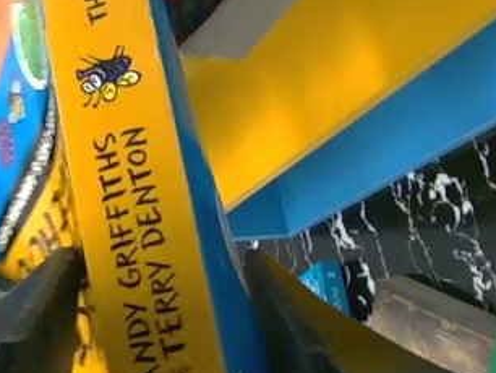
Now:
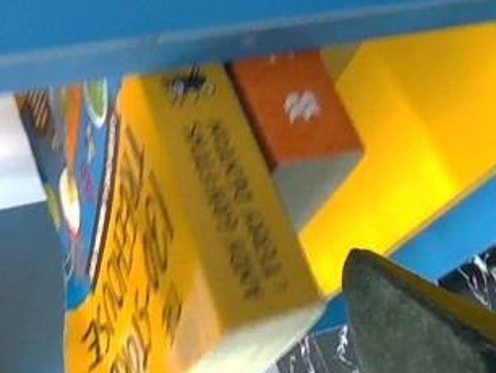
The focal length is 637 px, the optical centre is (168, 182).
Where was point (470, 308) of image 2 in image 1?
on the gripper
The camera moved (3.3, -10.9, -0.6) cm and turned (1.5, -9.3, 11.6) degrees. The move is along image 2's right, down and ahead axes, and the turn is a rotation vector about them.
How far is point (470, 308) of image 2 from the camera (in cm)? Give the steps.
Match in image 1: it moves with the camera, so can't triangulate
Depth ~ 10.5 cm
